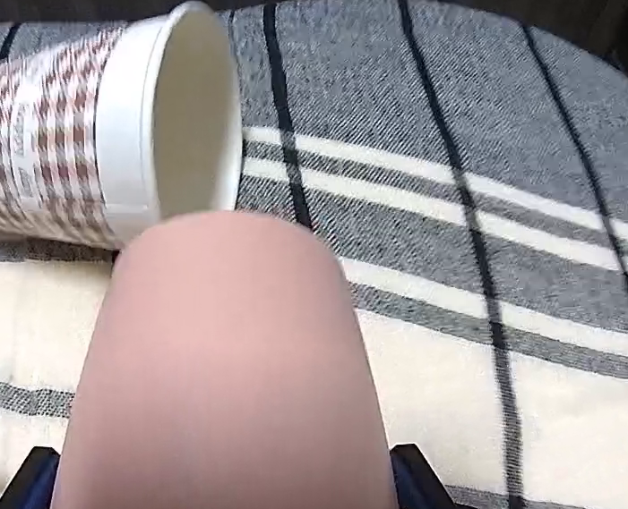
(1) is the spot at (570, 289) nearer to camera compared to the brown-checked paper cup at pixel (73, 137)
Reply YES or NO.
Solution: NO
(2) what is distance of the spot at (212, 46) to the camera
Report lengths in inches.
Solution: 5.8 inches
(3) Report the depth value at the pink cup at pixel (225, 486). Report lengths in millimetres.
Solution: 77 millimetres
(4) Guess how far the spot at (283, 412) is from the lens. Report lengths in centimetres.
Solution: 8.7 centimetres
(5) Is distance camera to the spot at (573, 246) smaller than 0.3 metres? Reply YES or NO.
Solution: YES
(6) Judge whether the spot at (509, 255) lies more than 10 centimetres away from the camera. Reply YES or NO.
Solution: YES
